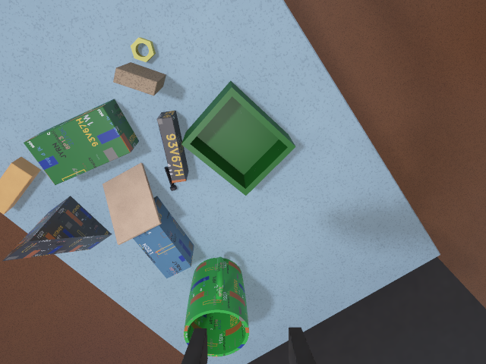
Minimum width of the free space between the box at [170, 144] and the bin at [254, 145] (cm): 0.7
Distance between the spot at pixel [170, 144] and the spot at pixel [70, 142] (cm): 12.6
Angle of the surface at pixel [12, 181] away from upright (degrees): 90
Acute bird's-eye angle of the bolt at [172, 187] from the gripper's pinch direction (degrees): 78
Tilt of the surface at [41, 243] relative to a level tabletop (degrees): 53
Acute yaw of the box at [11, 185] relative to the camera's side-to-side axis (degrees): 47
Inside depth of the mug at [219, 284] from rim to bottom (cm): 11.8
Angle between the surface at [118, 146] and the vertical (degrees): 90
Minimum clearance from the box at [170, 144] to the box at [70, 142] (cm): 4.1
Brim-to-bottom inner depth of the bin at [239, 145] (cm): 4.9
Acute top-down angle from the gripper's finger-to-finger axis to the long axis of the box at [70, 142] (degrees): 22
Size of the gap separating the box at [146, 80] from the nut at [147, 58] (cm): 0.8
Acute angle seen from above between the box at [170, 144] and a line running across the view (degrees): 83
